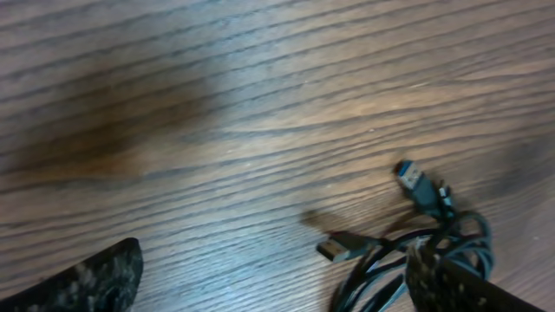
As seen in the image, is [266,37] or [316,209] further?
[316,209]

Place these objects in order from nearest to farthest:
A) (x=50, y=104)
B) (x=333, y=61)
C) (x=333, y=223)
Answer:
(x=50, y=104), (x=333, y=61), (x=333, y=223)

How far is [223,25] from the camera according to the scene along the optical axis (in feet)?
0.389

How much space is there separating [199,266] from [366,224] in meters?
0.098

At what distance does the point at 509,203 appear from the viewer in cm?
20.5

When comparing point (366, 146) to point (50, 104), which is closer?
point (50, 104)

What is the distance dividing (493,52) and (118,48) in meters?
0.200

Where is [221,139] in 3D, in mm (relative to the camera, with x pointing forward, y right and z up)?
(130, -26, 8)

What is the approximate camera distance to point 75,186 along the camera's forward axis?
0.381 ft

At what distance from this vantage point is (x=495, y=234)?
209mm

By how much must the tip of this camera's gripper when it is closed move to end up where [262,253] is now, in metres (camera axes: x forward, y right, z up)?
(0.056, -0.008, -0.018)

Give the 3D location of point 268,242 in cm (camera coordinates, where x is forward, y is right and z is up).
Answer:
(15.1, -0.5, -4.6)

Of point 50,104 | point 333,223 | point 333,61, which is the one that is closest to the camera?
point 50,104

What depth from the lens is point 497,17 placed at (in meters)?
0.161

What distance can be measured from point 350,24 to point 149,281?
6.22 inches

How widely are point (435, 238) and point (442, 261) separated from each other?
0.329 ft

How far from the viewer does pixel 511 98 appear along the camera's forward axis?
7.09 inches

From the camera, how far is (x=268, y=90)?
0.430ft

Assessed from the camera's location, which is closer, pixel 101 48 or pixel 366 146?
pixel 101 48

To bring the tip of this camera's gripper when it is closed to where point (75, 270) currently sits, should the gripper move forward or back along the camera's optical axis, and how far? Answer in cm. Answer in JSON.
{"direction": "back", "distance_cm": 2.7}

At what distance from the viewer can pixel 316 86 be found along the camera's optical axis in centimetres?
13.8

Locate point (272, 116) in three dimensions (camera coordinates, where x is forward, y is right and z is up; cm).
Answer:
(13.5, -0.3, 1.9)

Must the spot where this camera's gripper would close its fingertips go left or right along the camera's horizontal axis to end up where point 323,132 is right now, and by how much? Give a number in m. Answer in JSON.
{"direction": "right", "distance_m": 0.024}

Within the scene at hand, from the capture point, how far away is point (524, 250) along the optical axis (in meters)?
0.226

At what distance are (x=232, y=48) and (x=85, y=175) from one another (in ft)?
0.269

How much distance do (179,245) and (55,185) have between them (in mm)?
58

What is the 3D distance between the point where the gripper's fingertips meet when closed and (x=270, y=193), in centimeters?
5.1
